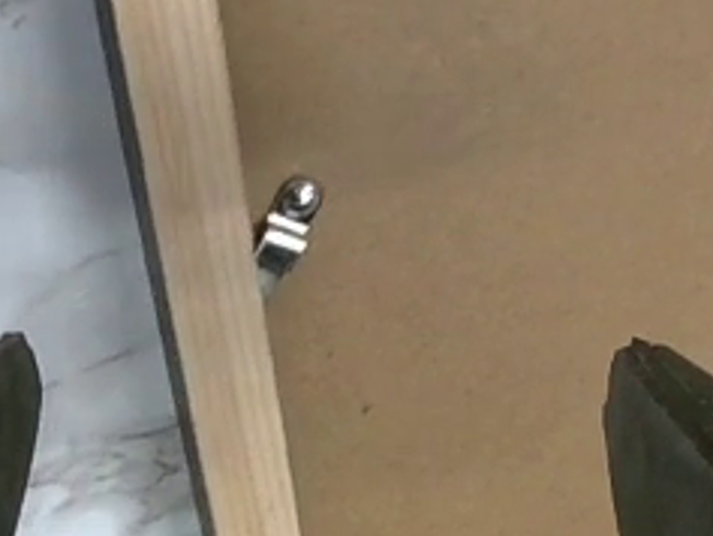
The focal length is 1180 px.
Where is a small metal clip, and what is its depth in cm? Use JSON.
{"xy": [299, 197], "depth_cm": 19.8}
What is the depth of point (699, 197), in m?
0.238
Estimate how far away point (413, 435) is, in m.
0.233
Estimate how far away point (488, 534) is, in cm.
25.0
